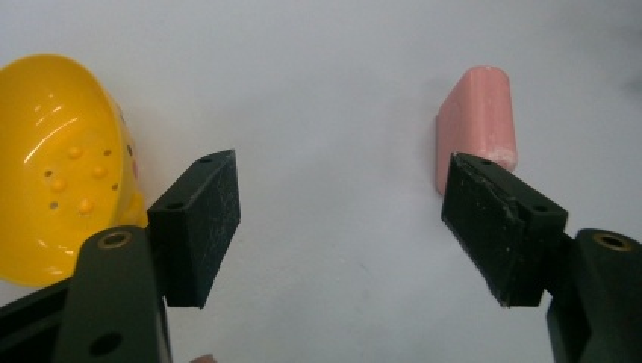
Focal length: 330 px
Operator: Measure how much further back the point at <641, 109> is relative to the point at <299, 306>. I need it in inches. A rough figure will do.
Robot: about 3 inches
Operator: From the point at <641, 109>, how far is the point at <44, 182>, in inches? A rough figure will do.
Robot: about 17 inches
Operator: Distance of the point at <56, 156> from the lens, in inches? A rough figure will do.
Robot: about 7 inches
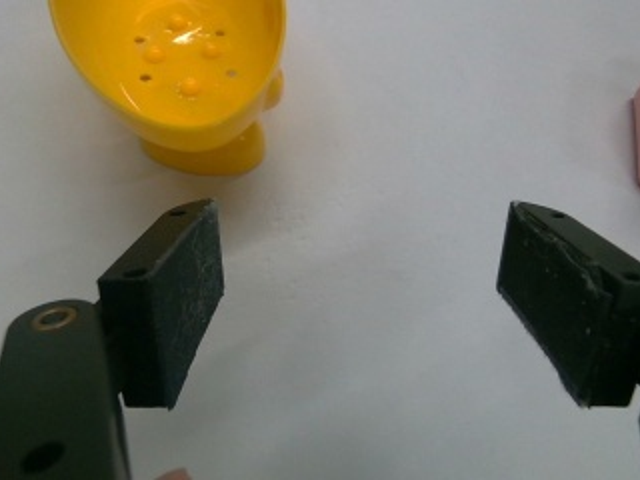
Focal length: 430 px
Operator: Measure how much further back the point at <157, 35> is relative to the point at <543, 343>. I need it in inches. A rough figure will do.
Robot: about 3 inches
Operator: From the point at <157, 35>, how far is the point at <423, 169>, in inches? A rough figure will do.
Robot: about 5 inches
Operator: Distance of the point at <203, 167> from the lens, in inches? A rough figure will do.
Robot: about 7 inches
